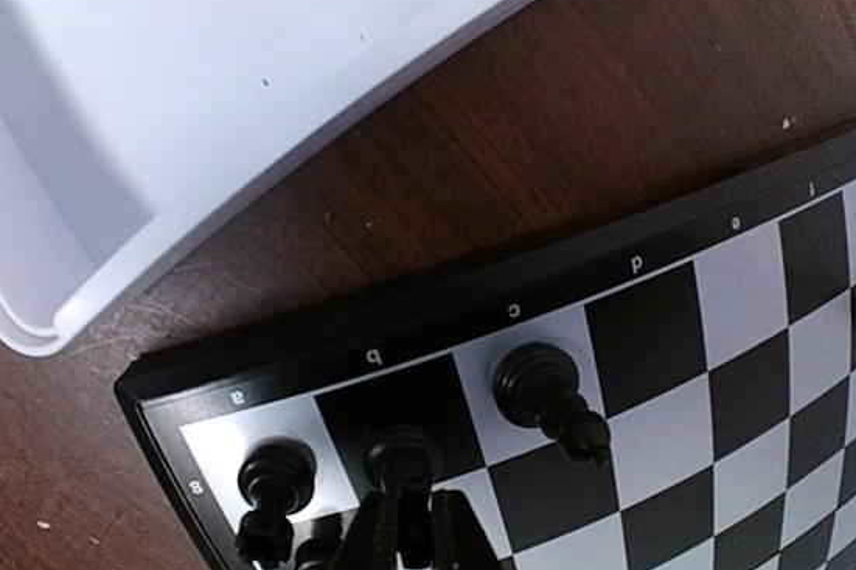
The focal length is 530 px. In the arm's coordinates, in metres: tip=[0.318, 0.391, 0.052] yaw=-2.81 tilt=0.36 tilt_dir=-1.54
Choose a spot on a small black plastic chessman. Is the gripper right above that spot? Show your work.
Small black plastic chessman: pixel (538, 381)
Spot straight below the gripper: (414, 515)
Offset right in the image ≈ 0.027 m
Offset up in the image ≈ 0.023 m
Image right, in the arm's axes = (cos(yaw), sin(yaw)) = (cos(-2.81), sin(-2.81)) = (-0.946, -0.326)
Image up, in the arm's axes = (-sin(yaw), cos(yaw)) = (0.326, -0.946)
Move = offset right * image right + offset up * image up = 0.027 * (-0.946, -0.326) + 0.023 * (0.326, -0.946) = (-0.018, -0.031) m
New position = tip + move = (0.318, 0.391) + (-0.018, -0.031) = (0.300, 0.360) m
Distance to move = sqrt((-0.018)^2 + (-0.031)^2) = 0.036 m
Lined up (within 0.02 m)? 0.036 >= 0.02, so no
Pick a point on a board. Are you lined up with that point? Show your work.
Board: pixel (702, 311)
Spot straight below the gripper: (414, 515)
Offset right in the image ≈ 0.076 m
Offset up in the image ≈ 0.031 m
Image right, in the arm's axes = (cos(yaw), sin(yaw)) = (cos(-2.81), sin(-2.81)) = (-0.946, -0.326)
Image up, in the arm's axes = (-sin(yaw), cos(yaw)) = (0.326, -0.946)
Move = offset right * image right + offset up * image up = 0.076 * (-0.946, -0.326) + 0.031 * (0.326, -0.946) = (-0.062, -0.054) m
New position = tip + move = (0.318, 0.391) + (-0.062, -0.054) = (0.256, 0.337) m
Distance to move = sqrt((-0.062)^2 + (-0.054)^2) = 0.082 m
Lined up (within 0.02 m)? 0.082 >= 0.02, so no
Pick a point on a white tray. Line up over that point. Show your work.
White tray: pixel (137, 39)
Spot straight below the gripper: (414, 515)
Offset right in the image ≈ -0.061 m
Offset up in the image ≈ 0.100 m
Image right, in the arm's axes = (cos(yaw), sin(yaw)) = (cos(-2.81), sin(-2.81)) = (-0.946, -0.326)
Image up, in the arm's axes = (-sin(yaw), cos(yaw)) = (0.326, -0.946)
Move = offset right * image right + offset up * image up = -0.061 * (-0.946, -0.326) + 0.100 * (0.326, -0.946) = (0.090, -0.075) m
New position = tip + move = (0.318, 0.391) + (0.090, -0.075) = (0.408, 0.316) m
Distance to move = sqrt(0.090^2 + (-0.075)^2) = 0.117 m
Lined up before the move (within 0.02 m)? 0.117 >= 0.02, so no
